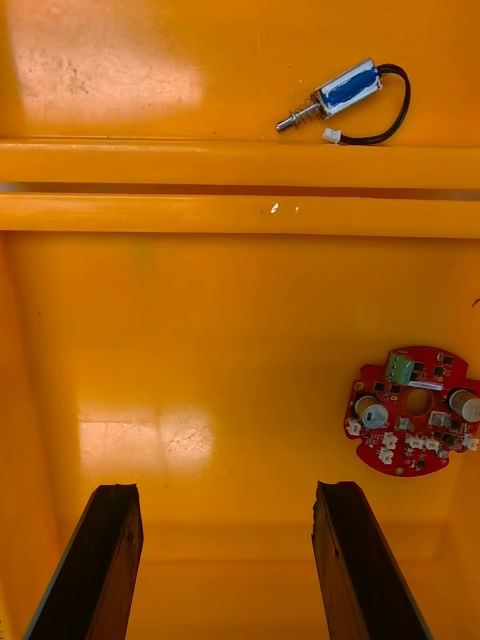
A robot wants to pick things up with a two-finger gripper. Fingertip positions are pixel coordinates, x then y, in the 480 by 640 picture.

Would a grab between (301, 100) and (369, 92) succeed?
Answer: No

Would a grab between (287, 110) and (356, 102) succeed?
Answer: No

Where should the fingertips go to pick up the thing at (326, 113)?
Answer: [[309, 66], [338, 137]]

